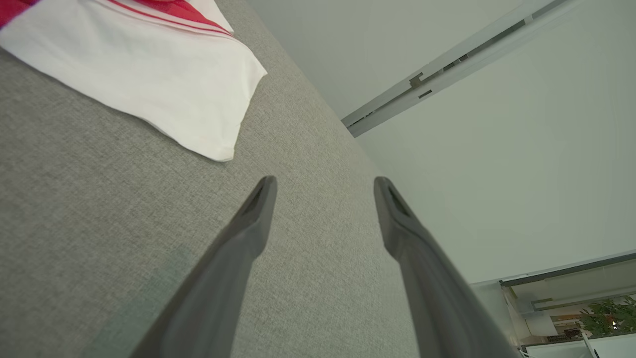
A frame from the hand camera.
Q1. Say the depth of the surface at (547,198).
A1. 76.2 cm.

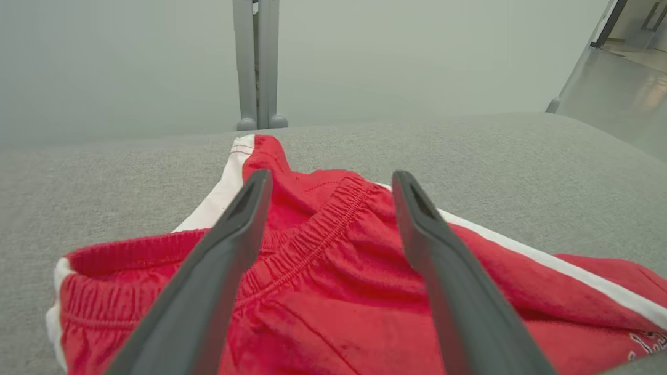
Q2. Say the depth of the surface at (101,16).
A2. 42.0 cm.

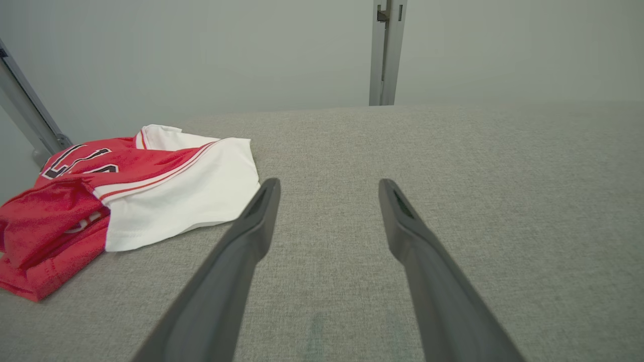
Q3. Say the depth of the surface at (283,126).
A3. 37.0 cm.

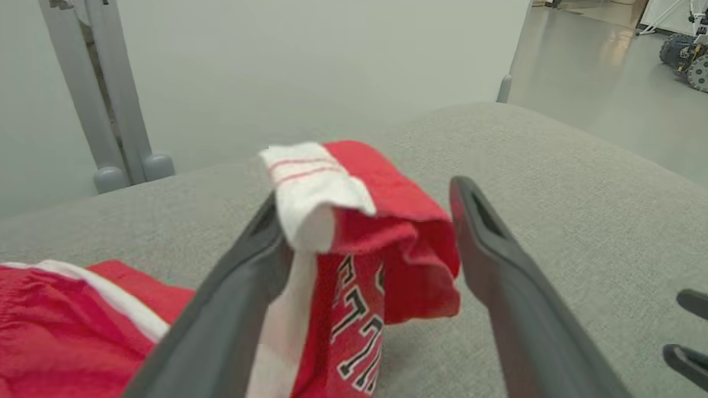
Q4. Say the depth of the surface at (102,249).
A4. 25.9 cm.

